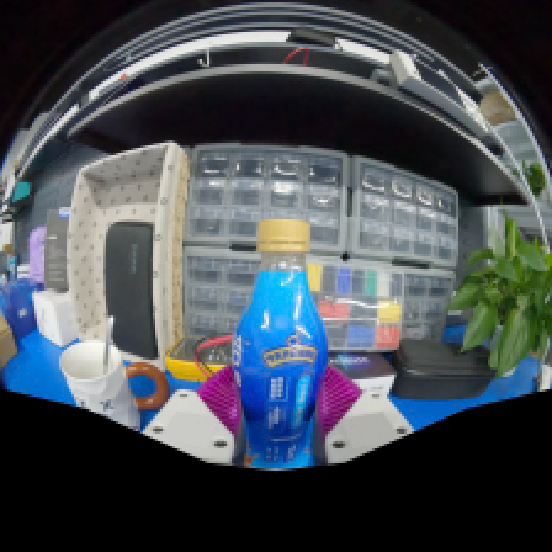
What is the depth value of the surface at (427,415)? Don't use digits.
twenty centimetres

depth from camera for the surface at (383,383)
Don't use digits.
twenty-four centimetres

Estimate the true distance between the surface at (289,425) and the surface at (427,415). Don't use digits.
twenty-six centimetres

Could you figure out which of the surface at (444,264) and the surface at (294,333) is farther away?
the surface at (444,264)

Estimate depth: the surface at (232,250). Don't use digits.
thirty-six centimetres

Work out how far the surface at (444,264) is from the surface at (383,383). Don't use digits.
thirty centimetres

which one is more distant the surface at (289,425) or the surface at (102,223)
the surface at (102,223)

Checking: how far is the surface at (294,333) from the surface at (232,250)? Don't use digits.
twenty-eight centimetres

